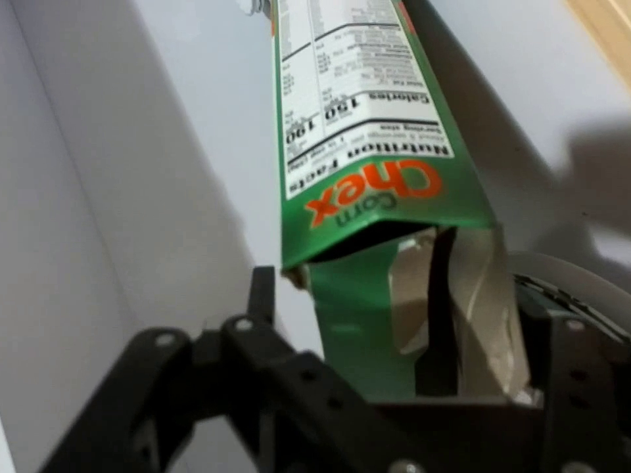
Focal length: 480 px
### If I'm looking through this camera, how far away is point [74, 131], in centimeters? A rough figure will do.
48

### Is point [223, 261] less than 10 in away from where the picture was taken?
No

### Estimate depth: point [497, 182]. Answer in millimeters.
312

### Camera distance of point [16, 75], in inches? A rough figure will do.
17

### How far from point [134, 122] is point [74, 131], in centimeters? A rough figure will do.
6

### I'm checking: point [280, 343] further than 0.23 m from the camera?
No

